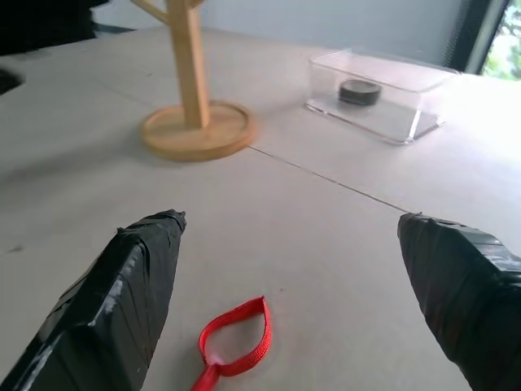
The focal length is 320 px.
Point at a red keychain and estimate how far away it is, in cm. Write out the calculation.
Pixel: (256, 307)
Endpoints: (214, 319), (243, 372)
Apparent size = sqrt((243 - 214)^2 + (372 - 319)^2) = 60 px
True size: about 3.1 cm
Distance = focal length * true size / apparent size = 320 * 3.1 / 60 = 16.5 cm
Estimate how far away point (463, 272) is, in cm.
6.9
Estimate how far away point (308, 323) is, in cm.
17.2
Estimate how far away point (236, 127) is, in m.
0.34
